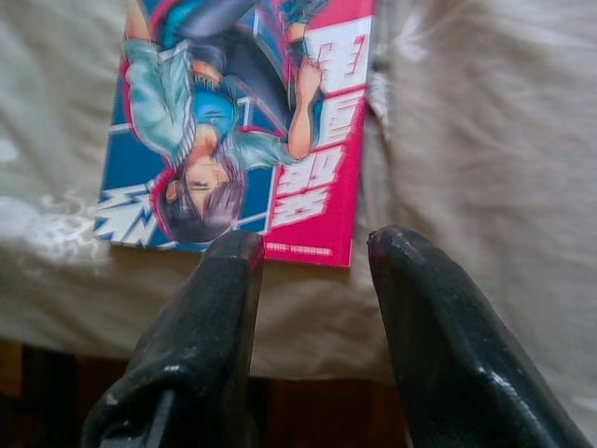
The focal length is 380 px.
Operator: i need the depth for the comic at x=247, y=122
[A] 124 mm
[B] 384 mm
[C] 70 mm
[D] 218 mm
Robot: [D] 218 mm
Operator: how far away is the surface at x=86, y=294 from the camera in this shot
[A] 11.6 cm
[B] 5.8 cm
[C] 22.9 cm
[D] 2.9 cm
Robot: [C] 22.9 cm
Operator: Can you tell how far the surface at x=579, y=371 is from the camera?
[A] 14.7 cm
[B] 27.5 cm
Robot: [A] 14.7 cm
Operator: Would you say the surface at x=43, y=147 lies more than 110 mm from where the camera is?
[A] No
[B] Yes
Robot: [B] Yes
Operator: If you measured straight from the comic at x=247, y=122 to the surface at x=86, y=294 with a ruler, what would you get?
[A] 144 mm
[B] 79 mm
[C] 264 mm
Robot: [A] 144 mm
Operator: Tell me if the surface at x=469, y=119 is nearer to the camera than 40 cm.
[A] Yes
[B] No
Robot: [A] Yes
